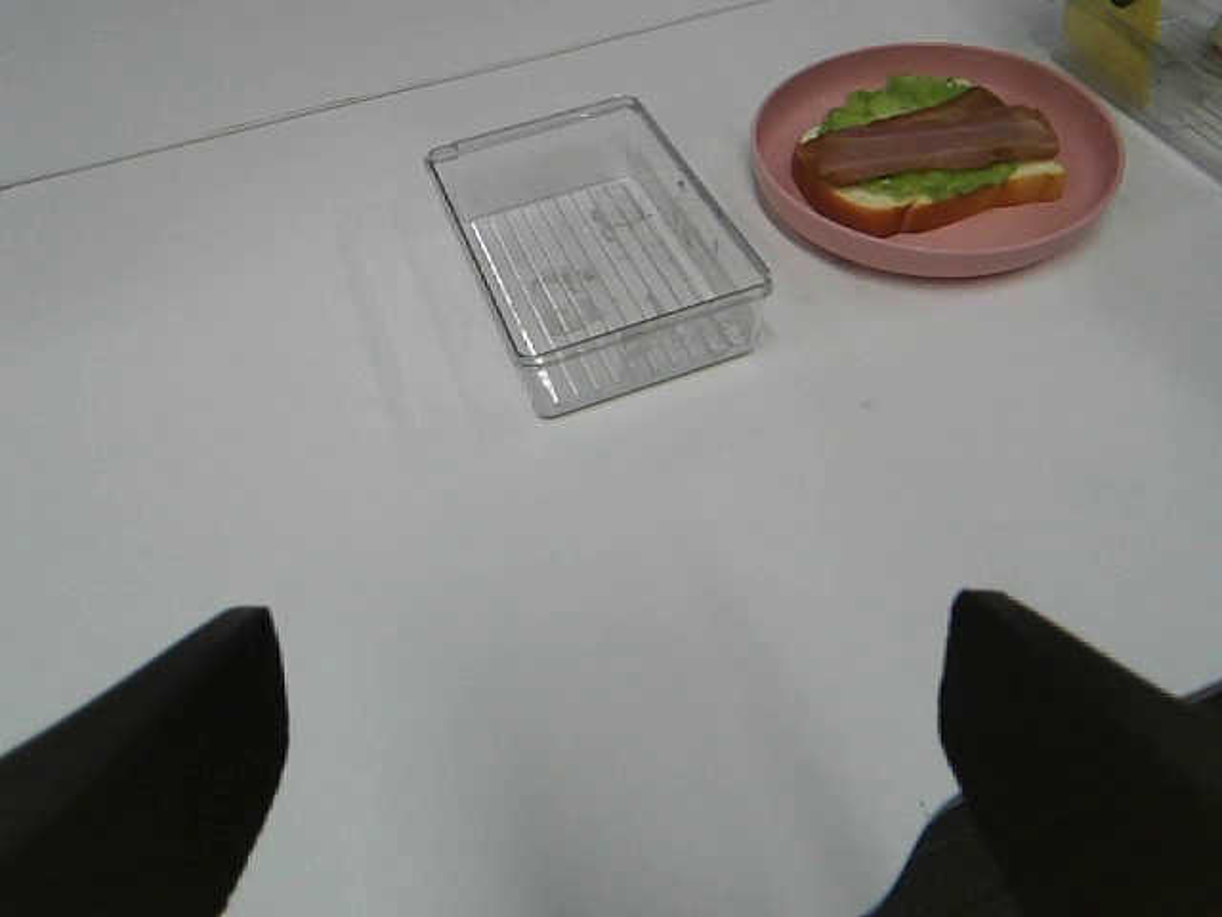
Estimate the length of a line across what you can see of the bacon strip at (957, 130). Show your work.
Physical span ≈ 14.2 cm
Opposite edges: (804, 152), (1046, 118)
Span in pixels = √((1046 − 804)² + (152 − 118)²) = 244 px
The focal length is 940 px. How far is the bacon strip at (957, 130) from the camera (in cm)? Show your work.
Distance = focal length × physical span ÷ span in pixels = 940 × 14.2 ÷ 244 = 54.7 cm
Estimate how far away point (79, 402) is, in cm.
49.9
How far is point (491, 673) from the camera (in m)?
0.384
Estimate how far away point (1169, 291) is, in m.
0.504
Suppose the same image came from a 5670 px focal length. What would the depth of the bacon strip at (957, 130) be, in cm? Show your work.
Distance = focal length × physical span ÷ span in pixels = 5670 × 14.2 ÷ 244 = 330.0 cm
